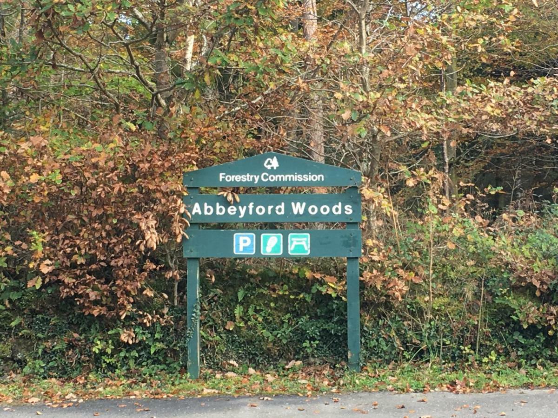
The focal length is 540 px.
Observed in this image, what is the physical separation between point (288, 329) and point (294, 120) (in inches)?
124

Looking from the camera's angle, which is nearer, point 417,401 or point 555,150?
point 417,401

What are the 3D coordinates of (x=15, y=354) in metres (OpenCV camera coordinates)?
(-3.12, 1.72, 6.37)

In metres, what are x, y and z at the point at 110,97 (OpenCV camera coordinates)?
(-2.23, -1.48, 7.15)

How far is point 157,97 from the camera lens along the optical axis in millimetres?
7152

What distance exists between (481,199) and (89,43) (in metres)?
12.4

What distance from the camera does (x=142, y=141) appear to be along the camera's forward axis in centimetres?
623

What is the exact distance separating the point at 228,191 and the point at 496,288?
3461 millimetres

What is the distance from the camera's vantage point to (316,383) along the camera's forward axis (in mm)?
5848

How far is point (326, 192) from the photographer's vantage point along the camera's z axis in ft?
22.6

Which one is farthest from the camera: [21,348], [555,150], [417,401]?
[555,150]

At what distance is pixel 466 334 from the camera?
6.43 m

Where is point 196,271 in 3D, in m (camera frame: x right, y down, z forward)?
(-0.94, 0.72, 6.16)

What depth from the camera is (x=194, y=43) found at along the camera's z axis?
8570 mm

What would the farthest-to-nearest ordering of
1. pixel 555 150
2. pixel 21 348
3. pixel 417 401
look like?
pixel 555 150 → pixel 21 348 → pixel 417 401

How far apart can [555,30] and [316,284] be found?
35.8 feet

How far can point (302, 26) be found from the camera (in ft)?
40.3

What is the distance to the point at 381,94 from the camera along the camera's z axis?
6500 millimetres

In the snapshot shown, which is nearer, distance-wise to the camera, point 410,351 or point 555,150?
point 410,351

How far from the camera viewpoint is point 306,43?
7.23 metres

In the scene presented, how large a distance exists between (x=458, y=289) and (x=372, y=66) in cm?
307

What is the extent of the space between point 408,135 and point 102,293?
450 cm
